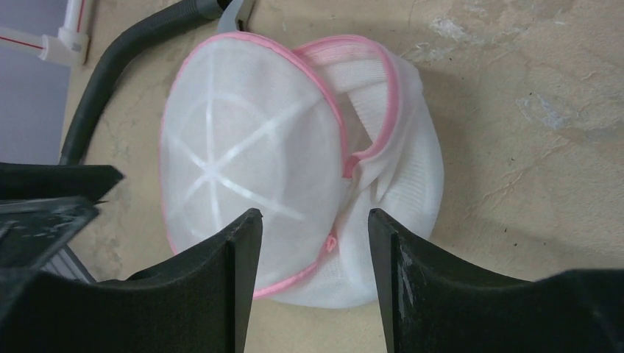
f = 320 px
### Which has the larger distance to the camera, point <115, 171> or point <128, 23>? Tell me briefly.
Point <128, 23>.

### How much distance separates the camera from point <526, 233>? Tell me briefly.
The depth is 16.6cm.

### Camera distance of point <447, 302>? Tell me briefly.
Point <447, 302> sits about 6.0cm away.

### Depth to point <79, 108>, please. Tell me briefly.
Maybe 41.7cm.

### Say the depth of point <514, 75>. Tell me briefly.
16.8cm from the camera.

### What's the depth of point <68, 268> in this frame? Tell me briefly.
The camera is 50.0cm from point <68, 268>.

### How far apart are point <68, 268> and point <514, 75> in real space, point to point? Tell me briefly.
It comes to 63.0cm.

